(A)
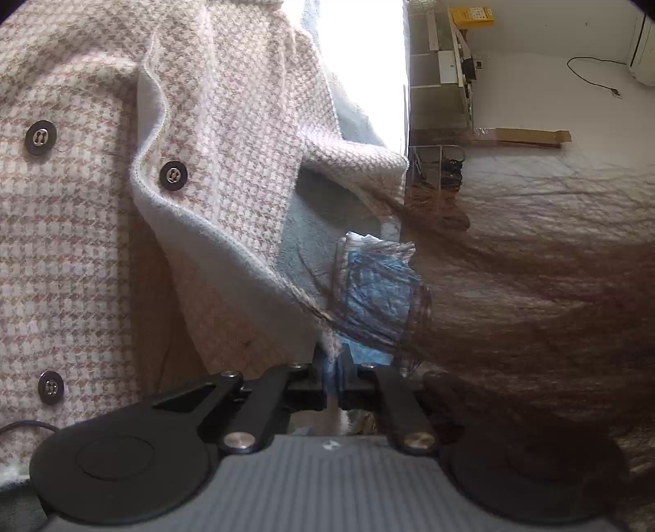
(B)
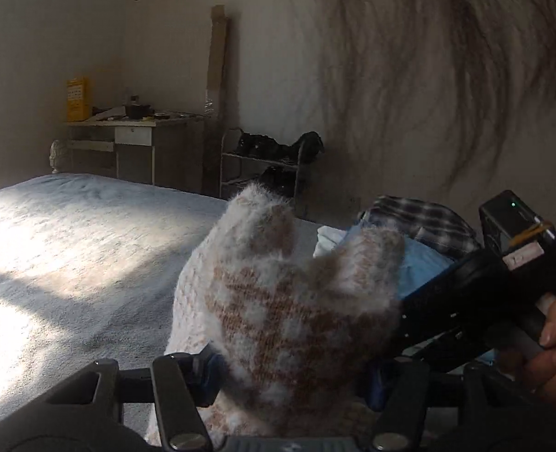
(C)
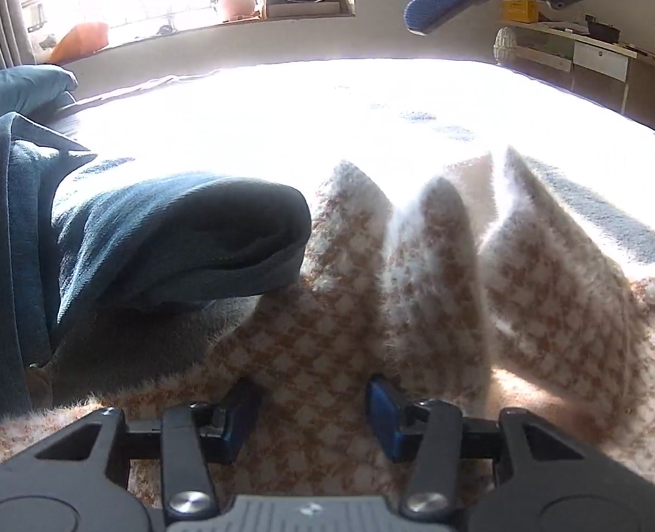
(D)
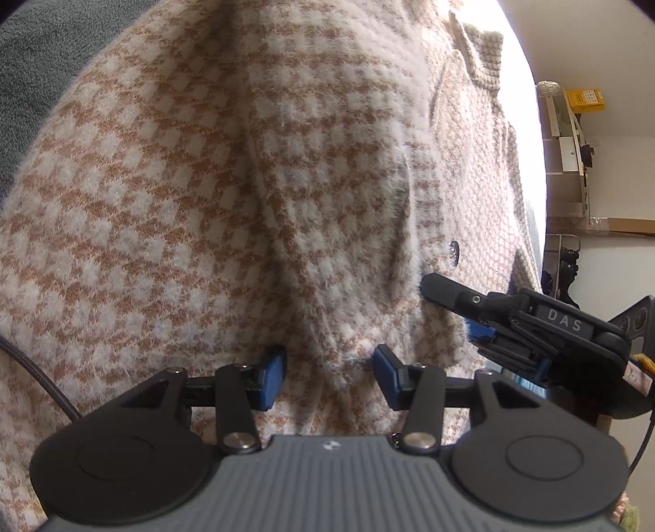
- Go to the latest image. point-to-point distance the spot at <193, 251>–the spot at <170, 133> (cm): 4.6
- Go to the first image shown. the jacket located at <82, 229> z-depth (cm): 16.0
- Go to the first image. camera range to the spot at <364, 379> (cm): 10.4
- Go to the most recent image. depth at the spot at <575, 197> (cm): 142.1
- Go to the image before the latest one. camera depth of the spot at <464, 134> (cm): 40.4
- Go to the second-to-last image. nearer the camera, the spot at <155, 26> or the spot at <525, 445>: spot at <525, 445>
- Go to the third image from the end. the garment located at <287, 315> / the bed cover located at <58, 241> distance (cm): 75.7
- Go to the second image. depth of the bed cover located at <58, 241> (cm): 67.3
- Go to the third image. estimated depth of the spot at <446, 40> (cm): 168.1
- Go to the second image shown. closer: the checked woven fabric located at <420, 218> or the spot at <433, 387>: spot at <433, 387>
